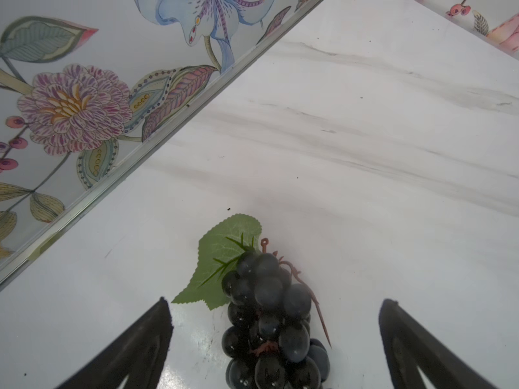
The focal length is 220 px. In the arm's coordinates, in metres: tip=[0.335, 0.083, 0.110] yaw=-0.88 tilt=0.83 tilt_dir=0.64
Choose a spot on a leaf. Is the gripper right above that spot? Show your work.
Leaf: pixel (37, 39)
Going straight down, the gripper lands at: (272, 303)
Gap right in the picture ~ -0.174 m
Gap up in the picture ~ 0.167 m
Picture right, in the arm's axes = (cos(yaw), sin(yaw)) = (cos(-0.88), sin(-0.88)) = (0.637, -0.771)
Picture up, in the arm's axes = (-sin(yaw), cos(yaw)) = (0.771, 0.637)
Move = gap right * picture right + gap up * picture up = -0.174 * (0.637, -0.771) + 0.167 * (0.771, 0.637) = (0.018, 0.241) m
Goal = tip + move = (0.335, 0.083) + (0.018, 0.241) = (0.353, 0.324) m
Length of the move = sqrt(0.018**2 + 0.241**2) = 0.242 m
Lined up (within 0.02 m)? 0.242 >= 0.02, so no
